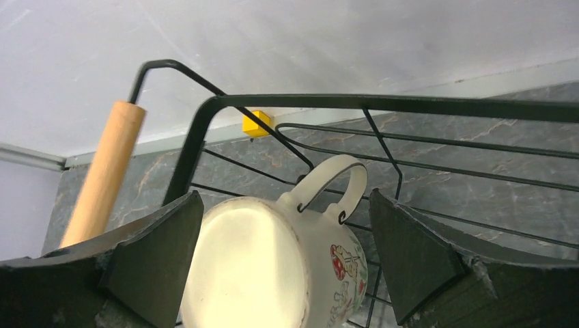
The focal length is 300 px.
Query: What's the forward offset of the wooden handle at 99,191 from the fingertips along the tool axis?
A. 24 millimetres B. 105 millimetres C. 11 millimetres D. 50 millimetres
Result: C. 11 millimetres
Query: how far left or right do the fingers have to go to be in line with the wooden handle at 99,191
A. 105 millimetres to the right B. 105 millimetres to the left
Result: B. 105 millimetres to the left
